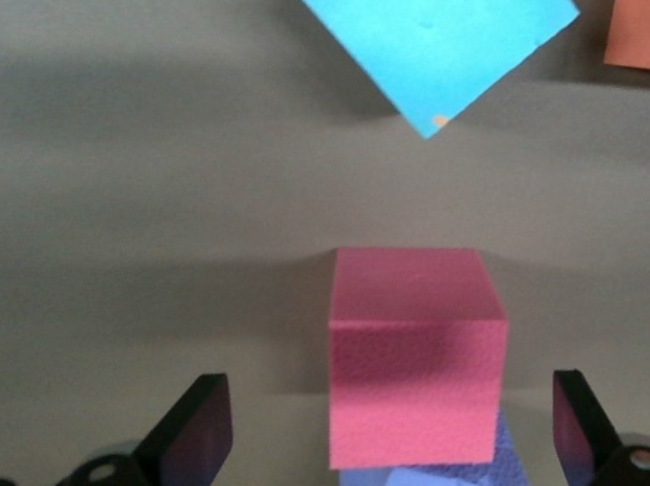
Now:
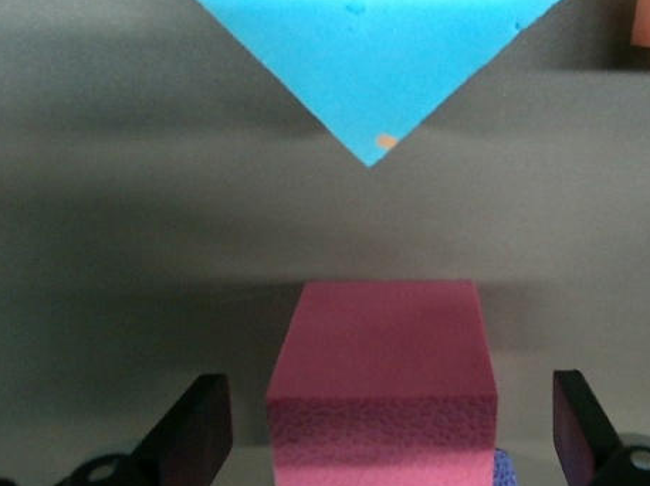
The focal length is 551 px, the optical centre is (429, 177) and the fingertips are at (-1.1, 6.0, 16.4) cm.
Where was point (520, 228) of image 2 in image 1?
[515, 207]
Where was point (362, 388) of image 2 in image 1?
[402, 317]
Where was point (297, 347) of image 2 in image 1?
[344, 294]
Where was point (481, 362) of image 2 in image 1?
[497, 300]
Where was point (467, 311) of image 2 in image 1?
[477, 270]
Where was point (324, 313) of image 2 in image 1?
[359, 272]
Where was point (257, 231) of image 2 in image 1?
[301, 206]
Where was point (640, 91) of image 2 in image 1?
[610, 100]
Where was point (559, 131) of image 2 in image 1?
[548, 129]
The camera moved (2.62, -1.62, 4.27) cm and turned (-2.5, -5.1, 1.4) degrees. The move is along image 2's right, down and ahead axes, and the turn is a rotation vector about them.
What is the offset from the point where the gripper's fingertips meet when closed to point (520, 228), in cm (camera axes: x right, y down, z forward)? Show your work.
In image 1: (515, 207)
Lens distortion: small
Corrected for the turn = (515, 207) rotated by (2.5, 5.1, -1.4) degrees = (566, 180)
Disparity in y = 180 - 228 = -48 px
Pixels from centre = 180 - 177 = 3 px
Depth = (focal length * move down - pixels from centre * move ahead) / disparity = (551 * (-1.62) - 3 * 4.27) / (-48) = (-892.62 - 12.81) / (-48) = -905.43 / (-48) = 18.9 cm
Right of the camera = (x - centre x) * depth / focal length = (520 - 429) * 18.9 / 551 = 3.1 cm
Down from the camera = (y - centre y) * depth / focal length = (228 - 177) * 18.9 / 551 = 1.7 cm
From the fingertips = (right, down, depth) - fingertips = (3.1, 1.7, 18.9) - (-1.1, 6.0, 16.4) = (4.2, -4.3, 2.5) cm
Between the fingers? no
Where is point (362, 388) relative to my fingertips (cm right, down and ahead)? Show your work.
In image 1: (402, 317)
Lens distortion: small
Corrected for the turn = (402, 317) rotated by (2.5, 5.1, -1.4) degrees = (454, 292)
Disparity in y = 292 - 388 = -96 px
Pixels from centre = 292 - 177 = 115 px
Depth = (focal length * move down - pixels from centre * move ahead) / disparity = (551 * (-1.62) - 115 * 4.27) / (-96) = (-892.62 - 491.05) / (-96) = -1383.67 / (-96) = 14.4 cm
Right of the camera = (x - centre x) * depth / focal length = (362 - 429) * 14.4 / 551 = -1.8 cm
Down from the camera = (y - centre y) * depth / focal length = (388 - 177) * 14.4 / 551 = 5.5 cm
From the fingertips = (right, down, depth) - fingertips = (-1.8, 5.5, 14.4) - (-1.1, 6.0, 16.4) = (-0.7, -0.5, -2.0) cm
Between the fingers? yes
